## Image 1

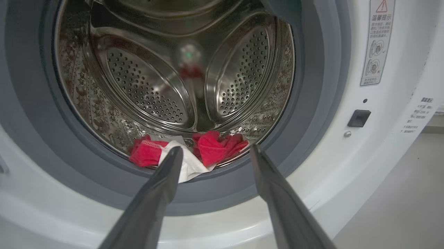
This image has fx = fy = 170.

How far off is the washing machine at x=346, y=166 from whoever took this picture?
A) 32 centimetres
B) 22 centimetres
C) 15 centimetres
B

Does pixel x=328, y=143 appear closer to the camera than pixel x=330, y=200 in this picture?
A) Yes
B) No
A

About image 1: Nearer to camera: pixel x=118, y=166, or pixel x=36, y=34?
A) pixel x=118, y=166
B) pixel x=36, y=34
B

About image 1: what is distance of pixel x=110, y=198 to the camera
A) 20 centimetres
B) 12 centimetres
A

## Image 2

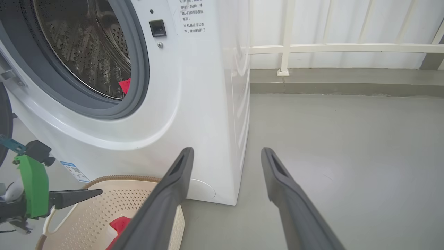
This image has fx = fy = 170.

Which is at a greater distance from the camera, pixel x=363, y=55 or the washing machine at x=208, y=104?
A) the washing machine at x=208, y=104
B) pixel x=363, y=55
B

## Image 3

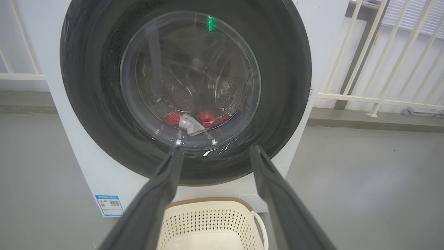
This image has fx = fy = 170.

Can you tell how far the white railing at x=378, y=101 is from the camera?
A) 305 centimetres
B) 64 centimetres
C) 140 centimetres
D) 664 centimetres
C

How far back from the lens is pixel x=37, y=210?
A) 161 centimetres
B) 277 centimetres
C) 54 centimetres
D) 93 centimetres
C

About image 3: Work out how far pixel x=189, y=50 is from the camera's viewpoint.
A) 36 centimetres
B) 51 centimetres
A

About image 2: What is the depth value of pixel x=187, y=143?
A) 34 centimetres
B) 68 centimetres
A

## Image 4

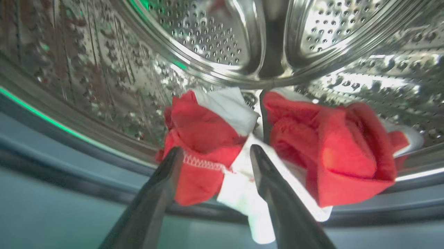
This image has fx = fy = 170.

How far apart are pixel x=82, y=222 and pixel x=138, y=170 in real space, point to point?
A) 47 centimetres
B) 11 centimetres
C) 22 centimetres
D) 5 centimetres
D

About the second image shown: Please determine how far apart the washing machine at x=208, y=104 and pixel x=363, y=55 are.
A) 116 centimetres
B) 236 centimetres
A

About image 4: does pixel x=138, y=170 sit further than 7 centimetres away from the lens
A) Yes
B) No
A

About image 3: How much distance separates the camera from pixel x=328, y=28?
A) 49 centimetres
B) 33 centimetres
B

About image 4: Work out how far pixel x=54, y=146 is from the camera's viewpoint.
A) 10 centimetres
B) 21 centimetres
A

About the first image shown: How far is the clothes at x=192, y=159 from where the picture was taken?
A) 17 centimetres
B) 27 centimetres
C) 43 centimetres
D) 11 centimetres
B

